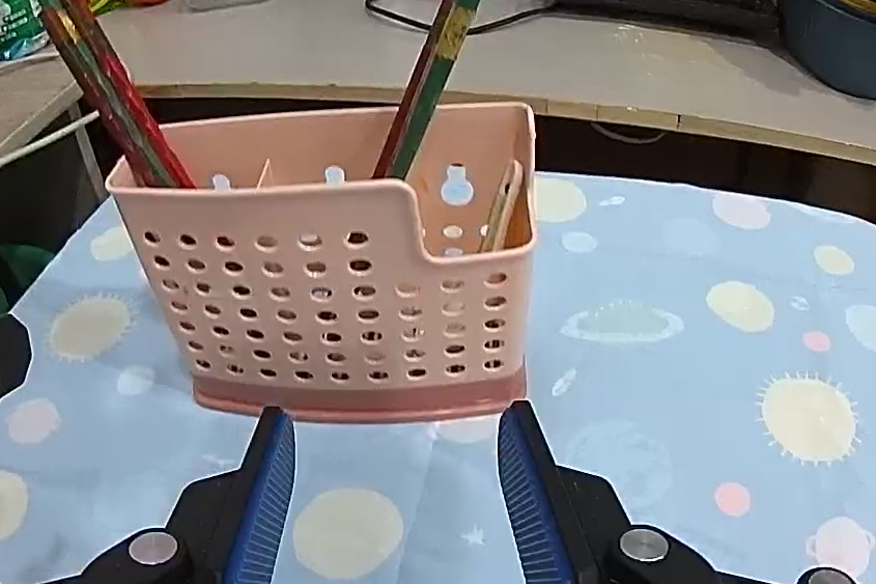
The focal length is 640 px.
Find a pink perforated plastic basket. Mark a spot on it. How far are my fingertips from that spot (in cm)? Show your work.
Where the fingertips would meet: at (401, 444), depth ≈ 12.9 cm
Pink perforated plastic basket: at (314, 287), depth ≈ 27.9 cm
Ahead = object depth − fingertip depth = 27.9 − 12.9 = 15.0 cm
Right of the fingertips ≈ -3.7 cm
Down from the fingertips ≈ -2.7 cm
Distance = √(ahead² + right² + down²) = √(15.0² + (-3.7)² + (-2.7)²) = 15.7 cm
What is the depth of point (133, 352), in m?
0.385
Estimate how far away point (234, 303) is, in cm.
29.2
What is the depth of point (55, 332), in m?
0.404
